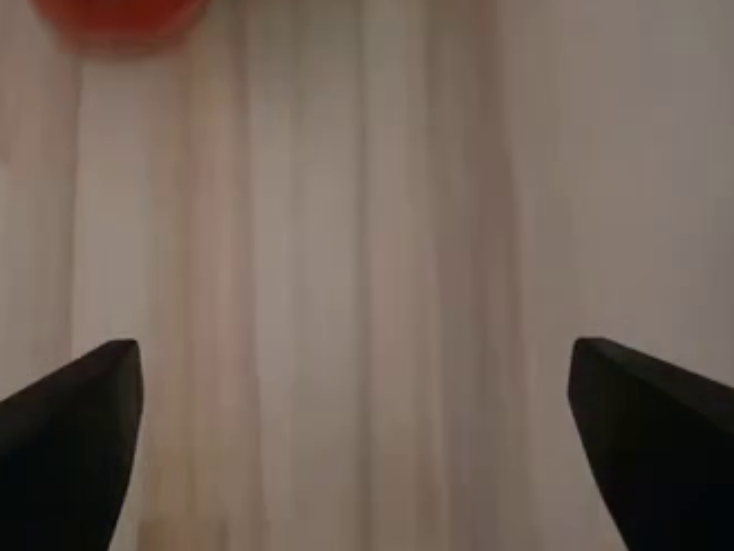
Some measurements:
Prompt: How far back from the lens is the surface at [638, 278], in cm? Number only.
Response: 24.3

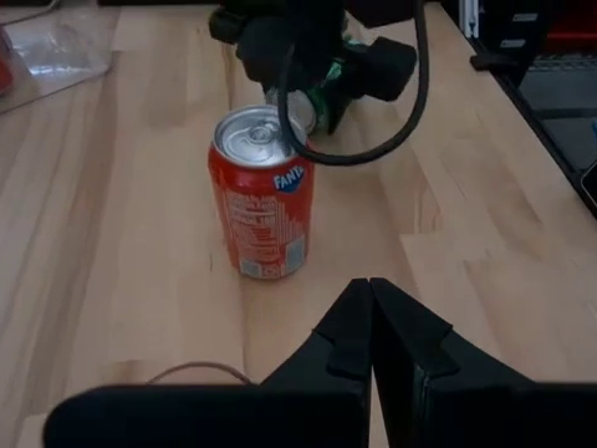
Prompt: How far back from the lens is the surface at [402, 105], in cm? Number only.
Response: 46.0

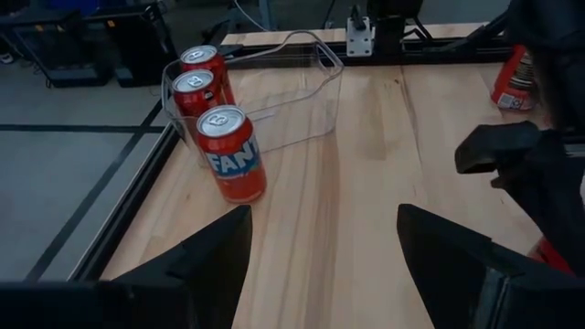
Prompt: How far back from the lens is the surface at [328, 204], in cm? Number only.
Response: 38.7

